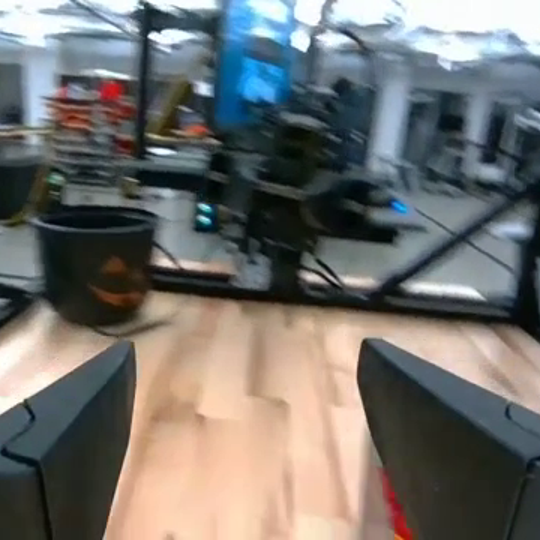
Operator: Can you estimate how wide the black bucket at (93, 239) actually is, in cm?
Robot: roughly 13.5 cm
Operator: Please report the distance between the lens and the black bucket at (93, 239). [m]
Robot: Maybe 0.585 m.
